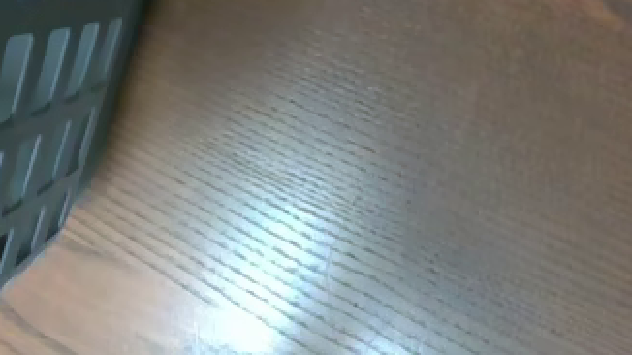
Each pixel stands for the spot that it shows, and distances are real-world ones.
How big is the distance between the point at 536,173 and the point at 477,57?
0.05 metres

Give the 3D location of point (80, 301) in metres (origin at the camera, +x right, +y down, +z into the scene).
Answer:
(-0.123, 0.065, 0.316)

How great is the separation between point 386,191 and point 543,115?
2.67 inches

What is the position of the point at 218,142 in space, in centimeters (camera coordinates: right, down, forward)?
(-4.5, -1.6, 28.3)

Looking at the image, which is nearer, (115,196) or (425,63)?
(425,63)

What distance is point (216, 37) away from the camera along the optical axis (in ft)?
0.89

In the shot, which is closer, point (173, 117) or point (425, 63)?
point (425, 63)

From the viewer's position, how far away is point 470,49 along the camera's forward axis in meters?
0.26

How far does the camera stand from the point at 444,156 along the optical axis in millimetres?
268

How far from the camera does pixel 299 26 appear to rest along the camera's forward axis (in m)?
0.27

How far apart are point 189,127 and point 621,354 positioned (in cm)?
20.7

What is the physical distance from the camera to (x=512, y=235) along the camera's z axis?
27.2cm

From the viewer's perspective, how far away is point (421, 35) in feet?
0.85

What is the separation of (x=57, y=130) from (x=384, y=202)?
0.457ft

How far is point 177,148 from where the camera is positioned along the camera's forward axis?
0.942 ft

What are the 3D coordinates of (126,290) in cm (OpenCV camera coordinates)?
(-9.6, 5.7, 31.0)

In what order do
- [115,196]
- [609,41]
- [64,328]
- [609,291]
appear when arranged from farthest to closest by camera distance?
[64,328] → [115,196] → [609,291] → [609,41]

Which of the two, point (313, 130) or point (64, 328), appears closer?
point (313, 130)

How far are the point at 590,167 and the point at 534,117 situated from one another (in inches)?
1.15

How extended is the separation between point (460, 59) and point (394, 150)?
0.146ft

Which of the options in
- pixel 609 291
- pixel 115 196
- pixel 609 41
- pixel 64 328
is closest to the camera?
pixel 609 41

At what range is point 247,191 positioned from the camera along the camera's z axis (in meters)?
0.29

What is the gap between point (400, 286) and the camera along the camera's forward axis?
0.936 ft
